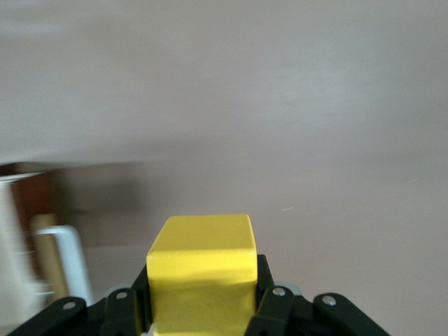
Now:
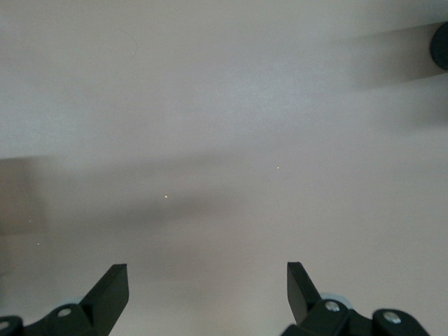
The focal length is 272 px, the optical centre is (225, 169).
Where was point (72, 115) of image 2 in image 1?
[190, 116]
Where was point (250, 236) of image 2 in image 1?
[374, 252]
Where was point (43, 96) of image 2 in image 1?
[159, 94]
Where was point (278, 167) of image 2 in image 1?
[413, 178]
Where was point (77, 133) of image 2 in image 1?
[194, 135]
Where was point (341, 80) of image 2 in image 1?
out of view
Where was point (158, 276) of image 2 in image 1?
hidden
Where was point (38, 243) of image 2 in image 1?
[141, 255]
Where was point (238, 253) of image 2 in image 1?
[359, 269]
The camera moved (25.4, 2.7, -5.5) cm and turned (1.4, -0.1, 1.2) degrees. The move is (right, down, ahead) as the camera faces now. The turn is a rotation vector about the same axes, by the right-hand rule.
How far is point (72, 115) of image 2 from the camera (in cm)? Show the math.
Match in image 1: (190, 116)
Lens distortion: small
Corrected for the turn = (190, 116) rotated by (-1.4, 0.1, -1.2) degrees = (190, 124)
Shift in x = 190 − 72 = 118 px
Pixels from centre = 190 − 225 = -35 px
Depth = (focal length × move right − pixels from centre × move ahead) / shift = (272 × 25.4 − (-35) × (-5.5)) / 118 = (6908.8 − 192.5) / 118 = 6716.3 / 118 = 56.9 cm
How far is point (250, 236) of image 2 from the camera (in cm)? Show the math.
Match in image 1: (374, 252)
Lens distortion: small
Corrected for the turn = (374, 252) rotated by (-1.4, 0.1, -1.2) degrees = (378, 256)
Shift in x = 378 − 250 = 128 px
Pixels from centre = 378 − 225 = 153 px
Depth = (focal length × move right − pixels from centre × move ahead) / shift = (272 × 25.4 − 153 × (-5.5)) / 128 = (6908.8 − (-841.5)) / 128 = 7750.3 / 128 = 60.5 cm
